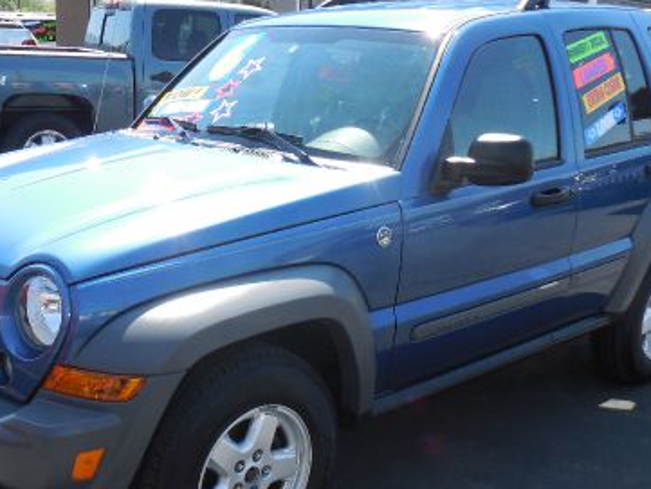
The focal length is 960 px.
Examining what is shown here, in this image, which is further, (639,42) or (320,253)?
(639,42)

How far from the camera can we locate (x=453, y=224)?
356cm

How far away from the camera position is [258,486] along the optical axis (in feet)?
10.1

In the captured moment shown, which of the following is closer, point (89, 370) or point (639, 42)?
point (89, 370)

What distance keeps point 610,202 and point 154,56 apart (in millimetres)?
6810

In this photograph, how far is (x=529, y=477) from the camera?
401 cm

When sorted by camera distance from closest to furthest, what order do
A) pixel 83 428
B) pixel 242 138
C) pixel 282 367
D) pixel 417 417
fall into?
pixel 83 428
pixel 282 367
pixel 242 138
pixel 417 417

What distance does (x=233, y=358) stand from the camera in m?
2.90

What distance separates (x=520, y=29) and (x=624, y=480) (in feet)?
6.23

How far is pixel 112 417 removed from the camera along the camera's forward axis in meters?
2.58

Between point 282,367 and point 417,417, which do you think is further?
point 417,417

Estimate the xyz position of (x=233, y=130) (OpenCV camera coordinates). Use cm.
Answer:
(-37, -45, 383)

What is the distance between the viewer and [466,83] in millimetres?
3700

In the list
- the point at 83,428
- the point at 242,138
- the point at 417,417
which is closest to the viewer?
the point at 83,428

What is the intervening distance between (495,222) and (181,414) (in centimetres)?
157

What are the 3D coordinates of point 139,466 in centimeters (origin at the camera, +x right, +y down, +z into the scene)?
(-54, 65, 274)

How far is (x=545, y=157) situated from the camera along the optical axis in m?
4.07

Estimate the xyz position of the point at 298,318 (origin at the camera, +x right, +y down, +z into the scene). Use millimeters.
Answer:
(-84, 228, 2954)

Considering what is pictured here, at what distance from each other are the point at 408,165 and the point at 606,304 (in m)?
1.67

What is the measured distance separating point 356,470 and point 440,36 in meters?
1.77

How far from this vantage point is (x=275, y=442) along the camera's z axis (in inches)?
124

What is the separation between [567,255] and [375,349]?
128 cm

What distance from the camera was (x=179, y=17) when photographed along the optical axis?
10.4m
